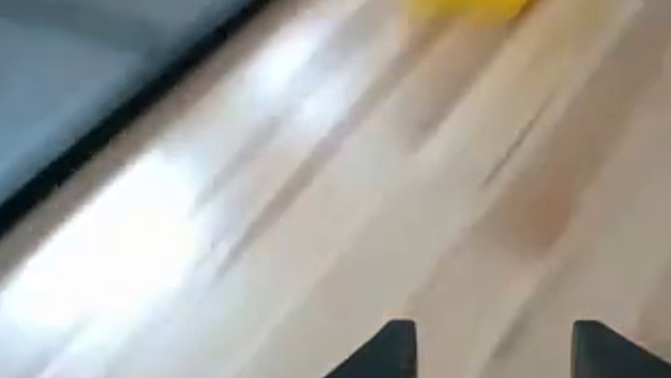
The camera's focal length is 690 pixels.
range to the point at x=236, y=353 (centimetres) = 29.9
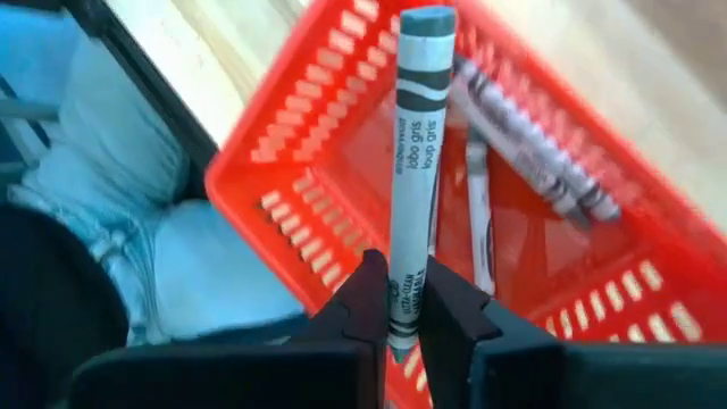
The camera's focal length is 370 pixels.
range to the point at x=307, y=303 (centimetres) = 14.0
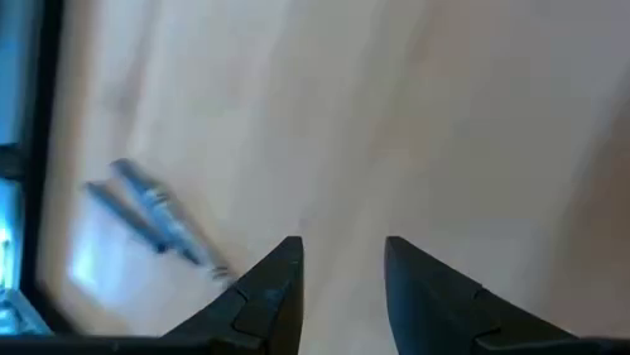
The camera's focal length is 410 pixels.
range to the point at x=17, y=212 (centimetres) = 32.7
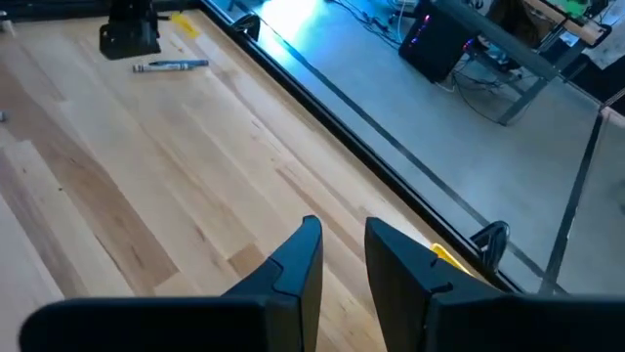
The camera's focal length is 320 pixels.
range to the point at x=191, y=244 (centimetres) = 34.8
